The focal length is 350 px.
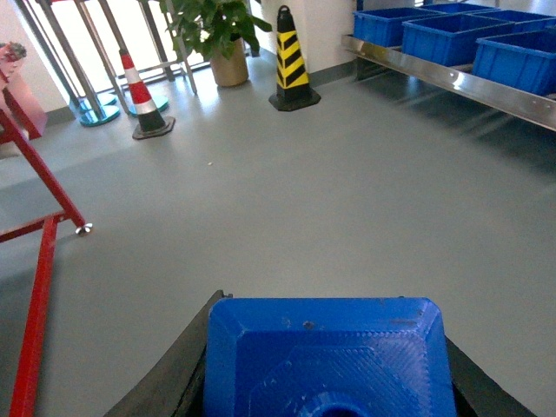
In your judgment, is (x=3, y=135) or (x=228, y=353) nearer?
(x=228, y=353)

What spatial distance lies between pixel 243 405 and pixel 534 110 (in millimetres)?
1800

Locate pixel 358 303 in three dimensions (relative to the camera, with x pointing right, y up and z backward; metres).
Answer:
(0.014, -0.017, -0.070)

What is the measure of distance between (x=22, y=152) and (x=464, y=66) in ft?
6.975

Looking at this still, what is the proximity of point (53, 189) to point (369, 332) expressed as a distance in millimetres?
1906

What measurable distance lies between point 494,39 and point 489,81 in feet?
0.741

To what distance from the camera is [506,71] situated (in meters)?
1.548

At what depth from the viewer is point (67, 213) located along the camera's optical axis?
5.610 feet

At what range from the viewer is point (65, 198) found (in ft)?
5.485

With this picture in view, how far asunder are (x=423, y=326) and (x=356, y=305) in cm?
1.3

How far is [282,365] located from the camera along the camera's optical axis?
0.202ft

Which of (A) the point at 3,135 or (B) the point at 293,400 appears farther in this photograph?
(A) the point at 3,135

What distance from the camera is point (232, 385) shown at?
62 mm

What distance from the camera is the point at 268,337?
63 millimetres

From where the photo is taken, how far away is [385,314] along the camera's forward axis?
0.068 m

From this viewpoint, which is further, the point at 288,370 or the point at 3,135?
the point at 3,135

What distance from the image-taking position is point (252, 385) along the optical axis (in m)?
0.061

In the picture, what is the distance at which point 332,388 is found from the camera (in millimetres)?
60

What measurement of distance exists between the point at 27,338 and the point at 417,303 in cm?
147.2

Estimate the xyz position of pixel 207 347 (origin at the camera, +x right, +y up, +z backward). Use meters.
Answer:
(-0.016, -0.026, -0.070)

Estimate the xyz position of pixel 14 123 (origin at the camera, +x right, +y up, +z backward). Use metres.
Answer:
(-1.106, 0.384, -1.420)
